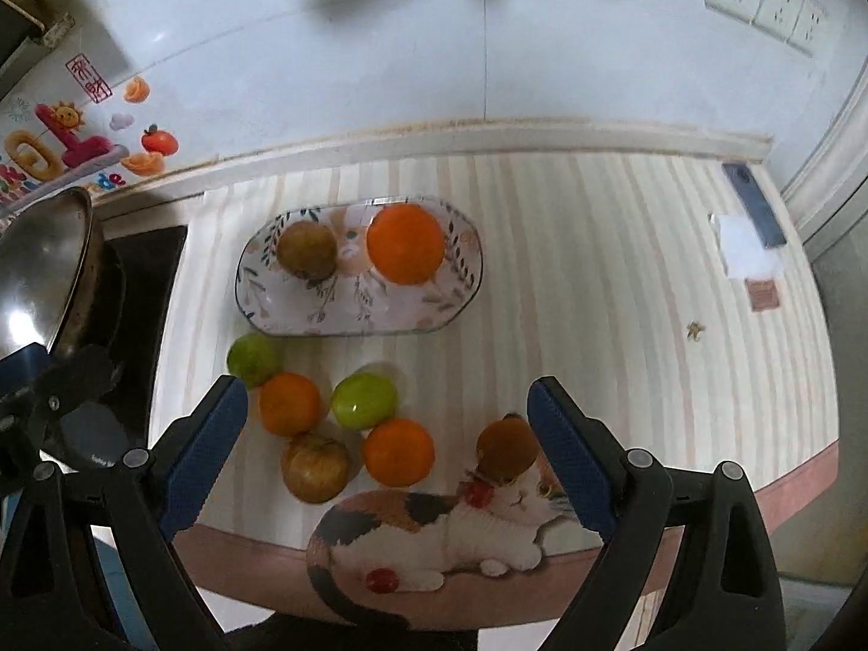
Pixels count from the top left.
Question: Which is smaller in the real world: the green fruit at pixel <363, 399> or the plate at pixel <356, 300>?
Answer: the green fruit

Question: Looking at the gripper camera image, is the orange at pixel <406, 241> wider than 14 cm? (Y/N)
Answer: N

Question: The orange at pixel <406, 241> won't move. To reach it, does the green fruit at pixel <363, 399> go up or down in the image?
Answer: up

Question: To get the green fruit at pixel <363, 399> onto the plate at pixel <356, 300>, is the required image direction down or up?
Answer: up

